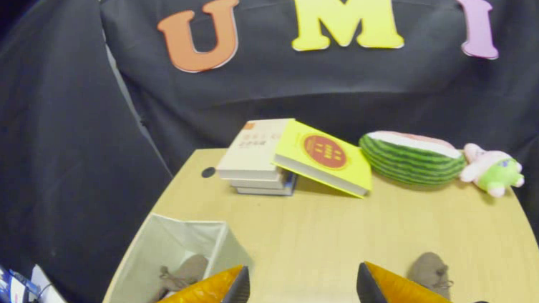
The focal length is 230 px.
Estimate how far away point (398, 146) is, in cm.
54.2
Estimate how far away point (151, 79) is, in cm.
73.9
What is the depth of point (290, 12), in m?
0.534
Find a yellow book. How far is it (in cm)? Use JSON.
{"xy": [323, 157], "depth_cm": 58.6}
